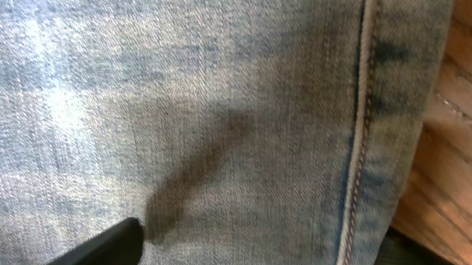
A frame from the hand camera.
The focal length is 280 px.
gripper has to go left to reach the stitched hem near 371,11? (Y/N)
N
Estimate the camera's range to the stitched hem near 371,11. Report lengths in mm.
69 millimeters
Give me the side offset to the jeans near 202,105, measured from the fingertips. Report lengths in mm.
left 16 millimeters
